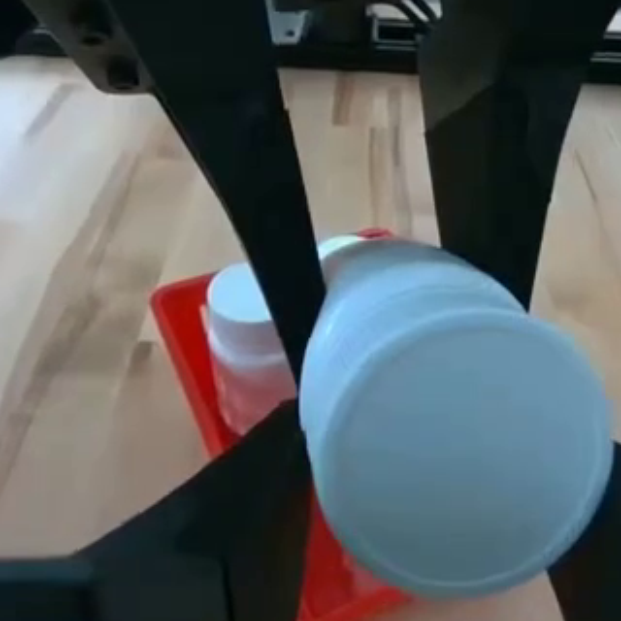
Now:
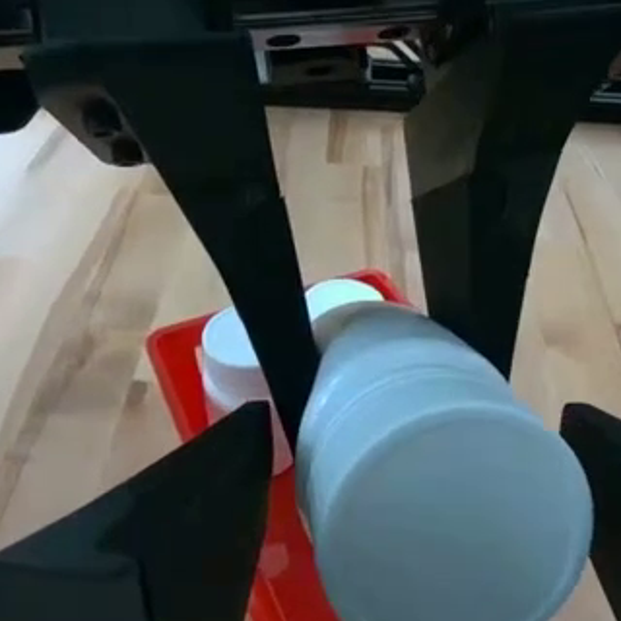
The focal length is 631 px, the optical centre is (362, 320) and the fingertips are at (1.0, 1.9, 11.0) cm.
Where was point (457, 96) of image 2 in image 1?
[477, 12]
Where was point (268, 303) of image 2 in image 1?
[274, 234]
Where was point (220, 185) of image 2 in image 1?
[221, 96]
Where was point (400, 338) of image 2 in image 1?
[410, 262]
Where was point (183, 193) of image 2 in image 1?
[181, 107]
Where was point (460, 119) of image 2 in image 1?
[480, 37]
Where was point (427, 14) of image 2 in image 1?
out of view
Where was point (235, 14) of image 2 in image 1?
out of view
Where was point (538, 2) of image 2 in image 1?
out of view
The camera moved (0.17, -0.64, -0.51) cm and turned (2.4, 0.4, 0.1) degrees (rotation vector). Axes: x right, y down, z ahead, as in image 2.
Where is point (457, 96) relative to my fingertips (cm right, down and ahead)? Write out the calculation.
Match in image 1: (477, 12)
Lens distortion: small
With the camera's turn undone = (477, 12) rotated by (-2.4, -0.4, -0.1) degrees = (470, 44)
Shift in y = 44 - 96 = -52 px
Pixels from centre = 44 - 320 = -276 px
Depth = (focal length * move down - pixels from centre * move ahead) / shift = (631 * (-0.64) - (-276) * (-0.51)) / (-52) = (-403.84 - 140.76) / (-52) = -544.6 / (-52) = 10.5 cm
Right of the camera = (x - centre x) * depth / focal length = (457 - 362) * 10.5 / 631 = 1.6 cm
Down from the camera = (y - centre y) * depth / focal length = (96 - 320) * 10.5 / 631 = -3.7 cm
Offset = (right, down, depth) - fingertips = (1.6, -3.7, 10.5) - (1.0, 1.9, 11.0) = (0.6, -5.6, -0.5) cm
Between the fingers? no
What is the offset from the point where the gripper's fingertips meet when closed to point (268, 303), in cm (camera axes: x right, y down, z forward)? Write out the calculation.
Match in image 1: (274, 234)
Lens distortion: small
With the camera's turn undone = (274, 234) rotated by (-2.4, -0.4, -0.1) degrees = (270, 261)
Shift in y = 261 - 303 = -42 px
Pixels from centre = 261 - 320 = -59 px
Depth = (focal length * move down - pixels from centre * move ahead) / shift = (631 * (-0.64) - (-59) * (-0.51)) / (-42) = (-403.84 - 30.09) / (-42) = -433.93 / (-42) = 10.3 cm
Right of the camera = (x - centre x) * depth / focal length = (268 - 362) * 10.3 / 631 = -1.5 cm
Down from the camera = (y - centre y) * depth / focal length = (303 - 320) * 10.3 / 631 = -0.3 cm
Offset = (right, down, depth) - fingertips = (-1.5, -0.3, 10.3) - (1.0, 1.9, 11.0) = (-2.5, -2.2, -0.7) cm
Between the fingers? no
